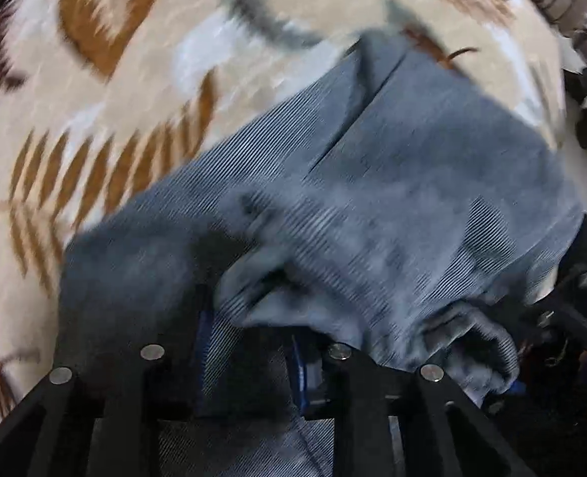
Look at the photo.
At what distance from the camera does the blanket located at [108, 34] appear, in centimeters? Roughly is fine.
15
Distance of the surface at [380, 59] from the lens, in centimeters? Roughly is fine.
14
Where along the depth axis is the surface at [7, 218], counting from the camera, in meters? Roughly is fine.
0.13
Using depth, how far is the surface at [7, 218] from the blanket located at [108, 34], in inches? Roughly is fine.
6
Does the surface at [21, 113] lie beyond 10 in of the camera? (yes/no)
no
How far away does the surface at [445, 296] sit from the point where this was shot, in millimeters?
127
